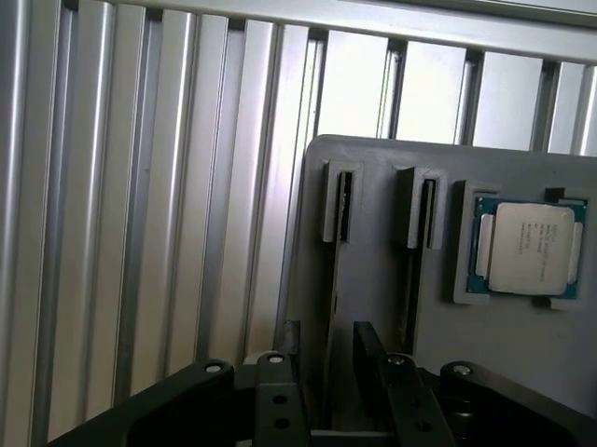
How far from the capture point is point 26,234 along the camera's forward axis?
181 mm

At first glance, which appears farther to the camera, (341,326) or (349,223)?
(341,326)

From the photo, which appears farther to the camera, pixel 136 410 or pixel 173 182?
pixel 173 182

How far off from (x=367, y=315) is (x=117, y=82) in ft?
0.552

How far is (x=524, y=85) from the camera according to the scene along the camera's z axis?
18.4 centimetres

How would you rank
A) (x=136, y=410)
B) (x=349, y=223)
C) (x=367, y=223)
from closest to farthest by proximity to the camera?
(x=136, y=410)
(x=349, y=223)
(x=367, y=223)

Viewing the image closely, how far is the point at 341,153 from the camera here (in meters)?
0.176

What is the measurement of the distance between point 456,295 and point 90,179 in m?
0.186

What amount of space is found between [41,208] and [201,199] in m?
0.080

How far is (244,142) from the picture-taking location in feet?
0.597

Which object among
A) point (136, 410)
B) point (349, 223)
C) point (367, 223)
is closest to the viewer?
point (136, 410)

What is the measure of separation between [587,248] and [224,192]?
17.6 centimetres

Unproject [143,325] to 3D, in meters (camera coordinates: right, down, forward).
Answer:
(-0.078, 0.050, 0.185)

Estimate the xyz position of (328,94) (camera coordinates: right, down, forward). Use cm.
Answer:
(1.5, -6.6, 18.1)

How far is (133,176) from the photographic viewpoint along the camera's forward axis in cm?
18.4

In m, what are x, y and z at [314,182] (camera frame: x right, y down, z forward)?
(0.008, -0.022, 0.179)

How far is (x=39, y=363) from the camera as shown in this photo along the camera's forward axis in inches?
7.29

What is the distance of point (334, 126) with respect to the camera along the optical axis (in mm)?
181

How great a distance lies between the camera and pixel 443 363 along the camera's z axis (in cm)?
18.3

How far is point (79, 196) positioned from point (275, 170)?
98mm

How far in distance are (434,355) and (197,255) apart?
0.422 feet

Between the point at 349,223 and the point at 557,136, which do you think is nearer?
the point at 349,223

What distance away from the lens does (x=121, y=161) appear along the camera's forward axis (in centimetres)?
18.1
